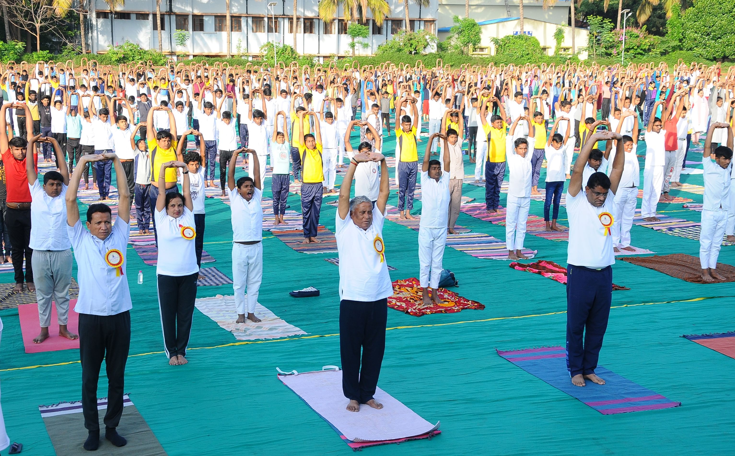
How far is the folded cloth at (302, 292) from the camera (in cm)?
941.4
